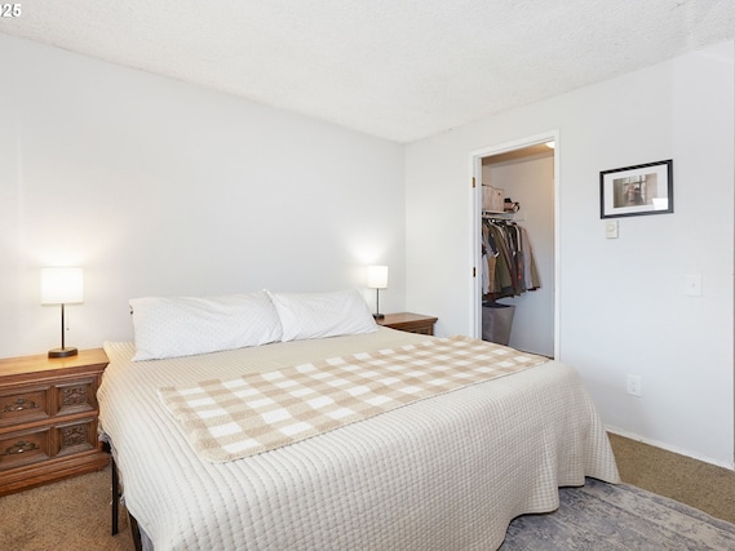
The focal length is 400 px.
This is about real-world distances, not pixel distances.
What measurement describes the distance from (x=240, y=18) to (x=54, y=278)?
1.65 m

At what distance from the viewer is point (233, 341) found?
2.32 m

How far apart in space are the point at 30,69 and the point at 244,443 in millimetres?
2501

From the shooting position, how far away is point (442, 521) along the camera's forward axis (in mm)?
1244

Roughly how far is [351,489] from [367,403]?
38 centimetres

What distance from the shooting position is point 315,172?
3376mm

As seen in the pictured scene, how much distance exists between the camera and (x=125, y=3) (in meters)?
1.89

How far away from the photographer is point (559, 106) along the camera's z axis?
2803mm

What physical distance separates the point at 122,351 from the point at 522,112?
3151mm

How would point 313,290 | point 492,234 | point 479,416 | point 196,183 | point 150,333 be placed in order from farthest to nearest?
point 492,234
point 313,290
point 196,183
point 150,333
point 479,416

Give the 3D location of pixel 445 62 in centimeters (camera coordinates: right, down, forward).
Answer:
(46, -127, 237)

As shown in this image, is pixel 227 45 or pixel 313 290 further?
pixel 313 290

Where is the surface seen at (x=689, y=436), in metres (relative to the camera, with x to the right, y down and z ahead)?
(1.87, 0.94, 2.28)

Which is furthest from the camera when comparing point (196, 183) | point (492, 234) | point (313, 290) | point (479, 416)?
point (492, 234)

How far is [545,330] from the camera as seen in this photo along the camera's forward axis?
4.40 m

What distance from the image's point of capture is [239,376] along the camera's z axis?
179 centimetres

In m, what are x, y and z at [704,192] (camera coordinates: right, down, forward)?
(1.89, -0.46, 2.19)

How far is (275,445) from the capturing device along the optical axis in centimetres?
111

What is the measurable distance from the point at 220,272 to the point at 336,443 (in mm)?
2075

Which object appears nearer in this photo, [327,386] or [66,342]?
[327,386]

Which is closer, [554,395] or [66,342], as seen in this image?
[554,395]

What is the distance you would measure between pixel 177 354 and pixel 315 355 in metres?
0.73

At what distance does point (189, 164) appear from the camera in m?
2.76
